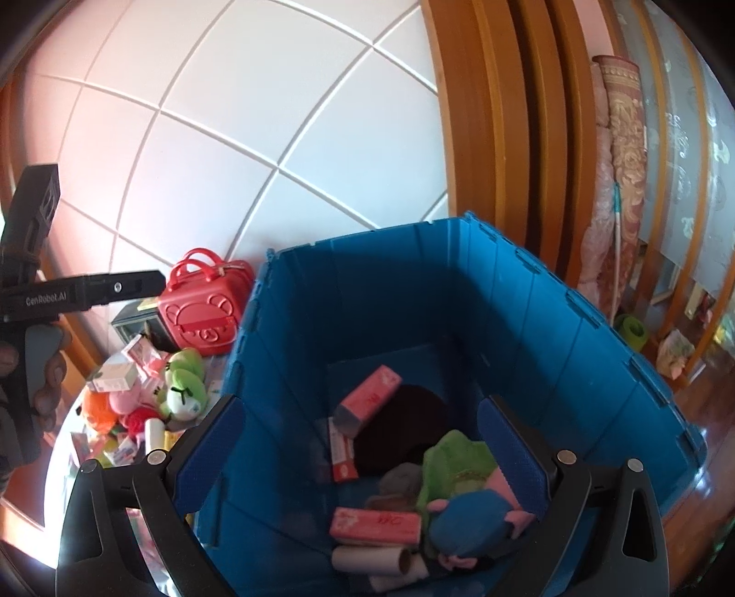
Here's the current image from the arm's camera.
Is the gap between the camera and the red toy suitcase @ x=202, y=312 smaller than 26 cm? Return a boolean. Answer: false
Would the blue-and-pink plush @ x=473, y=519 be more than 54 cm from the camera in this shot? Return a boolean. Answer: false
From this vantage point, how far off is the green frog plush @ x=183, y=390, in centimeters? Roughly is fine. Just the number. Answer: 51
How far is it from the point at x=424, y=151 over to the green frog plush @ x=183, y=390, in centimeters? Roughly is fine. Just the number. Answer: 83
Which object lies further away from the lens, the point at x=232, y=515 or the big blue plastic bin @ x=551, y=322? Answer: big blue plastic bin @ x=551, y=322
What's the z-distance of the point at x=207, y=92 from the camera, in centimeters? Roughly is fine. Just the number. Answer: 48
